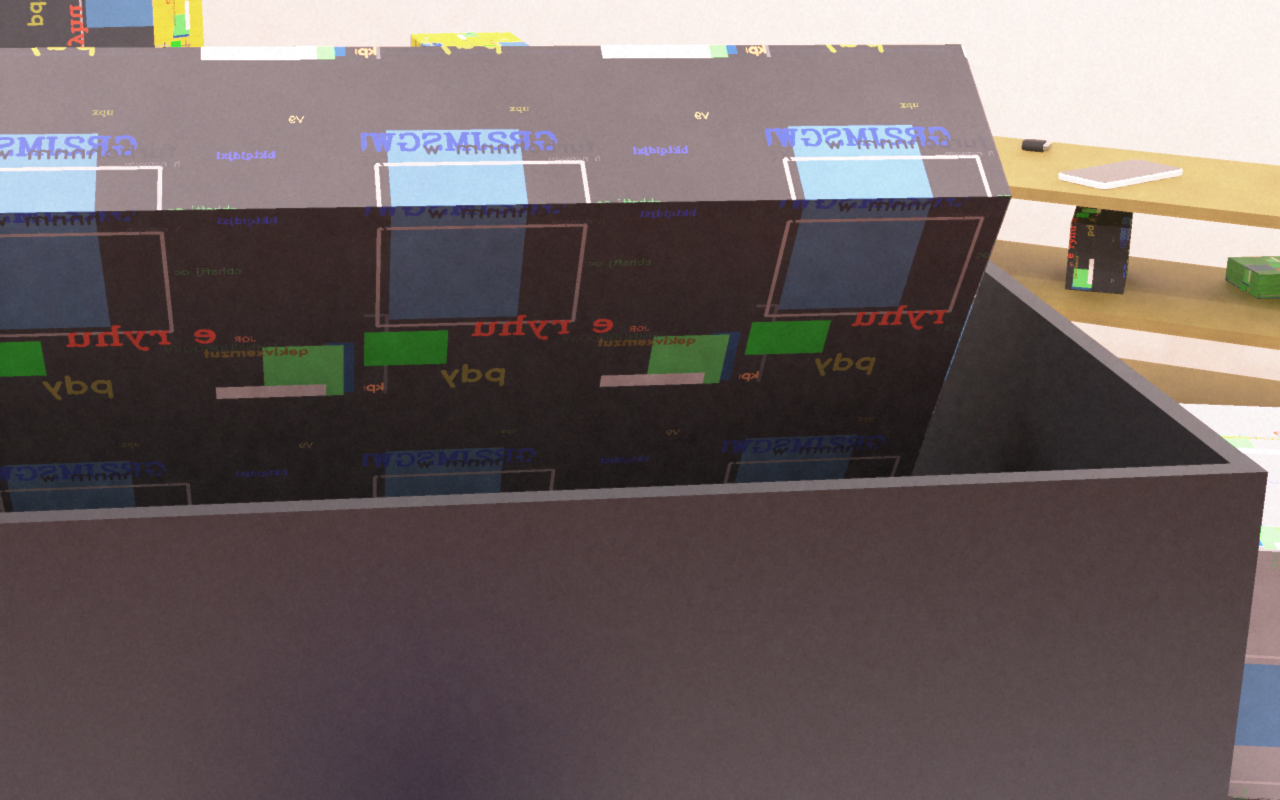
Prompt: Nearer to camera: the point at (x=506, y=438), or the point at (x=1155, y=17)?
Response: The point at (x=506, y=438)

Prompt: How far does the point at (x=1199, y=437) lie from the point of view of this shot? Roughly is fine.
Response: 491 mm

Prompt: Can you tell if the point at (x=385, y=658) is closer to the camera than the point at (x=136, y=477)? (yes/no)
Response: Yes

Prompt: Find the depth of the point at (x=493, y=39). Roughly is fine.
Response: 1280 mm

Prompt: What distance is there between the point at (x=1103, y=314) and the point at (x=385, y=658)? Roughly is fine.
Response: 1983 mm

